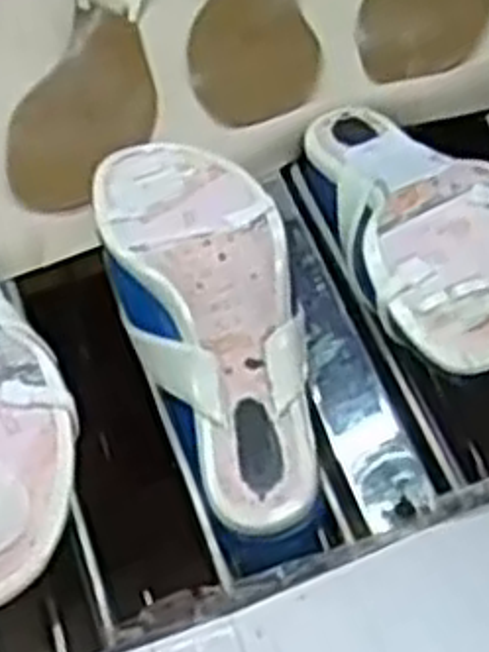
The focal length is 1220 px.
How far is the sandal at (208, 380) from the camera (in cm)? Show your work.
Edge pixels: (173, 143), (262, 572)
Physical size ≈ 23.7 cm
Apparent size = sqrt((262 - 173)^2 + (572 - 143)^2) = 438 px
Depth = focal length * physical size / apparent size = 1220 * 23.7 / 438 = 66.0 cm
